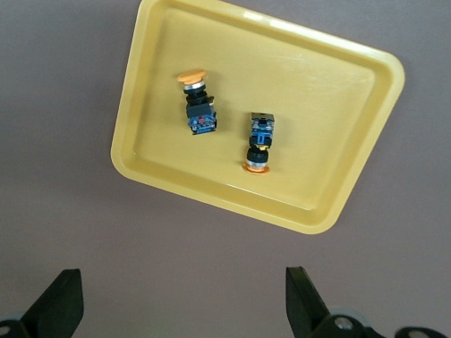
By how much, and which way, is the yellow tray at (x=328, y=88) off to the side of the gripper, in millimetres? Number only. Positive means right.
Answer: 172
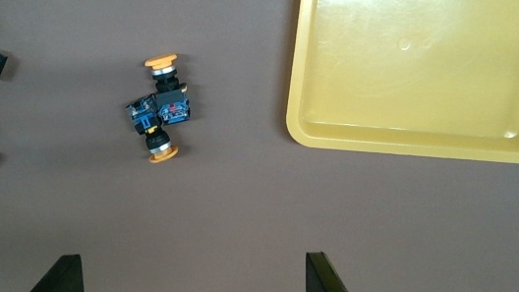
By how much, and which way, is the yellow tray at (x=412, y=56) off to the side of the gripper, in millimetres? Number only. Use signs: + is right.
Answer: 249
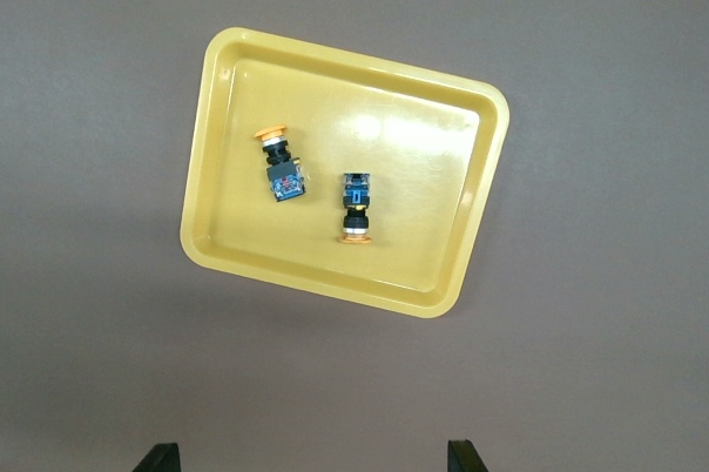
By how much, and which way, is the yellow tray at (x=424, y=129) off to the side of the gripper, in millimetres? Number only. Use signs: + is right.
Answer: 105
